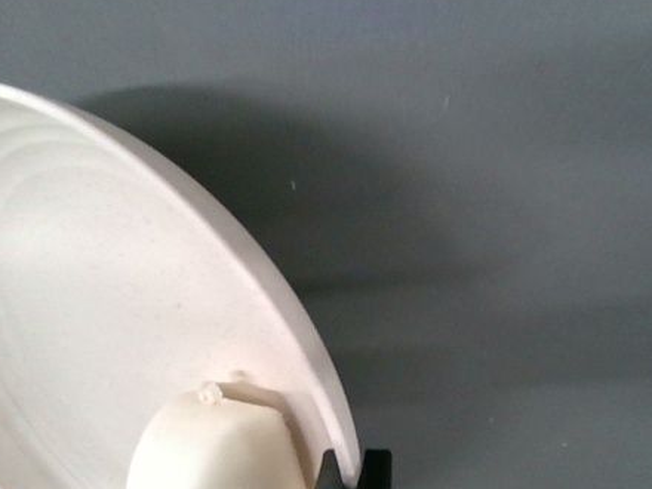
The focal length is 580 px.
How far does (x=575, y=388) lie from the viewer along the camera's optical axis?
229 millimetres

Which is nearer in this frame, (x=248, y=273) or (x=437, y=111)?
(x=248, y=273)

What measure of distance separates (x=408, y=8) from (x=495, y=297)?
0.11m

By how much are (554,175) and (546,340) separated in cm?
6.9

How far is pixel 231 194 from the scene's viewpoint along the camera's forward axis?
0.691 feet

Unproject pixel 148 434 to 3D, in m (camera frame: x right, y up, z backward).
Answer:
(-0.055, -0.060, -0.182)

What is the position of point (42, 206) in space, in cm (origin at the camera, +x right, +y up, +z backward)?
(-8.7, 1.1, -18.7)

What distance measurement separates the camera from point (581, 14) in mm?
169

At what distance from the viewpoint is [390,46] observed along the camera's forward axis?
0.594ft

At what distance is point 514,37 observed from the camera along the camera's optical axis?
0.573 feet

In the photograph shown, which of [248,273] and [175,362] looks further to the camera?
[175,362]

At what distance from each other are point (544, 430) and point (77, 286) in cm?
19.6

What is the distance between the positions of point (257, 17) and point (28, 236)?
0.333ft

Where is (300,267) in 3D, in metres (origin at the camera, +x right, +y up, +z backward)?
(-0.009, -0.009, -0.220)

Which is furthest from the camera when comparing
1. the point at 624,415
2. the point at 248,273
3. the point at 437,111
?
the point at 624,415

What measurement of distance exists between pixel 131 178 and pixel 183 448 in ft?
0.26

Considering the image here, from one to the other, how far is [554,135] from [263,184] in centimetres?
10.1

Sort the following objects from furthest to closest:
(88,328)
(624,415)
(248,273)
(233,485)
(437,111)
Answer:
(624,415)
(88,328)
(437,111)
(233,485)
(248,273)

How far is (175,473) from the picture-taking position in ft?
0.56

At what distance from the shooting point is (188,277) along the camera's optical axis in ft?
0.57

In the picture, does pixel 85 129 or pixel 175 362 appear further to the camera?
pixel 175 362

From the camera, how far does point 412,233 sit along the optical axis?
0.682ft

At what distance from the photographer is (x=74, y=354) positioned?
0.706ft
